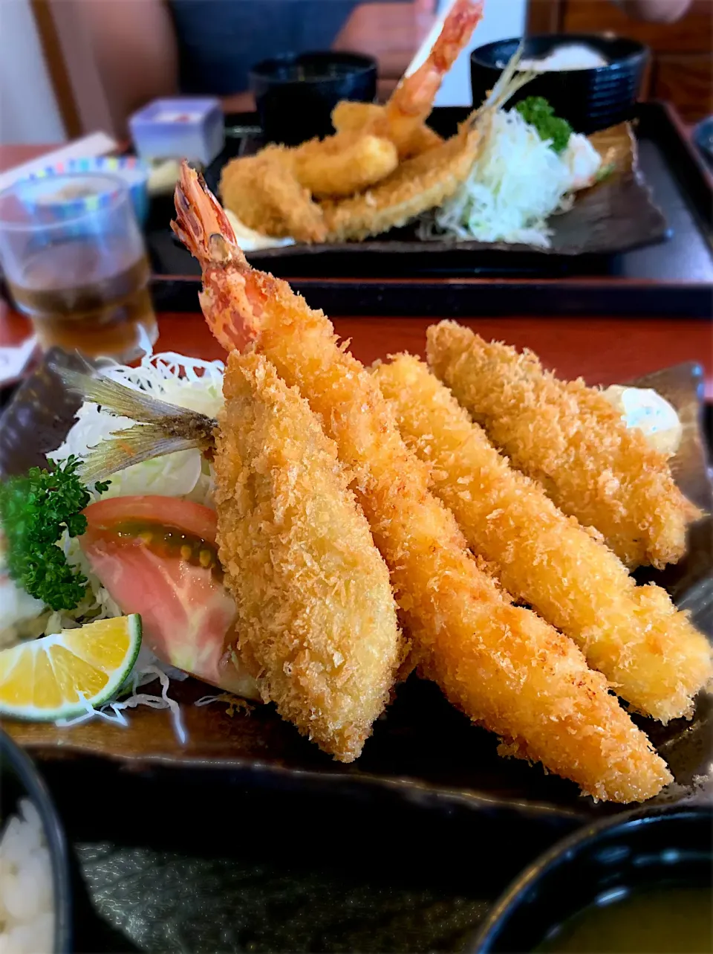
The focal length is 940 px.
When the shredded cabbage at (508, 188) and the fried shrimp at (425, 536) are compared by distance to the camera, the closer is the fried shrimp.
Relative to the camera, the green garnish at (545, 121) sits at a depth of 46.9 cm.
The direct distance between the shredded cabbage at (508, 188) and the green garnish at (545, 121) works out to 5.0 cm.
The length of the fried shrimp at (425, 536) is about 21.6 cm.
